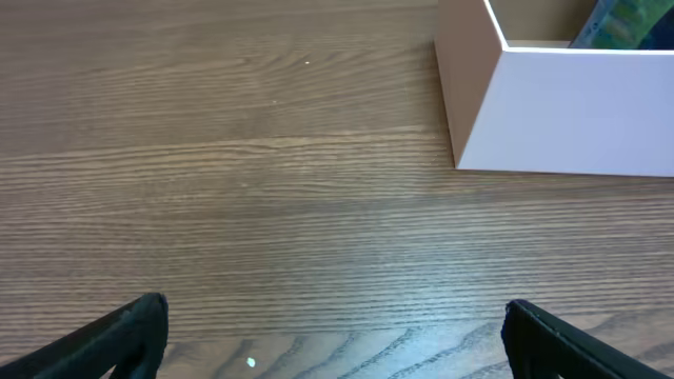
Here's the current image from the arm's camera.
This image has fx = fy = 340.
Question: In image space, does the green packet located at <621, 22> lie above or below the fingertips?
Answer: above

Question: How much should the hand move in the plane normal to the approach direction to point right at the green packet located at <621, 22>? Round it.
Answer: 0.22 m right, 0.07 m up

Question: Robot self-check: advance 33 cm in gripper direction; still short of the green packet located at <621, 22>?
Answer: nope

